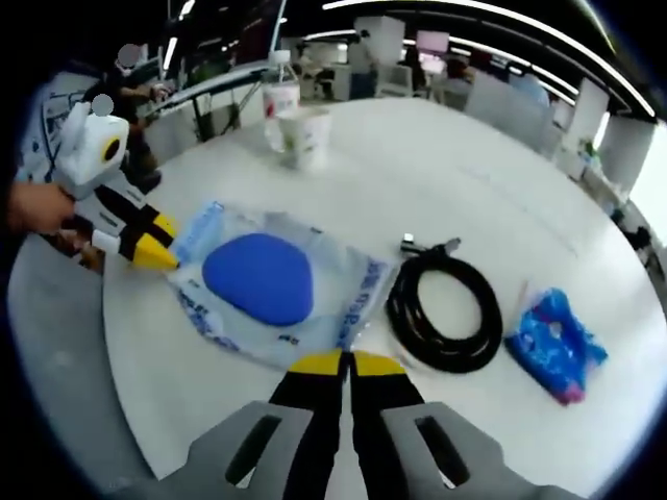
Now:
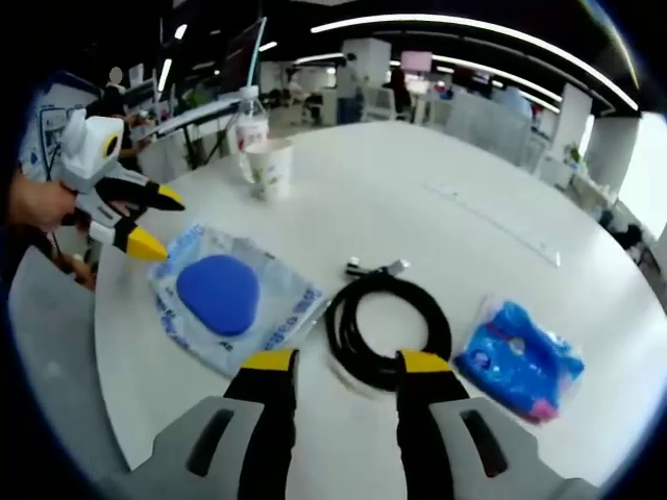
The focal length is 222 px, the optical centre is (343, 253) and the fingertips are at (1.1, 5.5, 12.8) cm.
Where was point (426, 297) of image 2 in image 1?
[480, 278]
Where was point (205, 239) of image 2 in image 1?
[229, 217]
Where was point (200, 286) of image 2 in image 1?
[235, 273]
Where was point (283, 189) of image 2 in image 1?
[319, 158]
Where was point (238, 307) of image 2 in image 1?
[290, 292]
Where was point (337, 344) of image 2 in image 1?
[398, 325]
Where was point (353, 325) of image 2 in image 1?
[417, 305]
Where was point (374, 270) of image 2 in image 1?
[431, 248]
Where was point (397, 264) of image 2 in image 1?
[452, 242]
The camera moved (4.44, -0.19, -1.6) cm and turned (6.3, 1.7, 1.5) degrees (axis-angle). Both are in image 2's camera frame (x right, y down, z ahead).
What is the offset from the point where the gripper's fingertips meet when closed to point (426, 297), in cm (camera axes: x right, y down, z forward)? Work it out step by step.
Same point in image 1: (480, 278)
Lens distortion: too large to triangulate
Depth by eye ≈ 19.1 cm
Right of the camera ≈ 7.7 cm
Down from the camera ≈ 4.0 cm
From the fingertips = (right, down, depth) - fingertips = (7.7, 4.0, 19.1) - (1.1, 5.5, 12.8) = (6.6, -1.5, 6.3) cm
If I closed now, would that point be between the fingertips? no
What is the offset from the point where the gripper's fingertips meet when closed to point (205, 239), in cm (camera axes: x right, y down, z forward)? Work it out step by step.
Same point in image 1: (229, 217)
Lens distortion: too large to triangulate
Depth by eye ≈ 23.6 cm
Right of the camera ≈ -17.0 cm
Down from the camera ≈ -1.8 cm
From the fingertips = (right, down, depth) - fingertips = (-17.0, -1.8, 23.6) - (1.1, 5.5, 12.8) = (-18.1, -7.3, 10.8) cm
If I closed now, would that point be between the fingertips? no
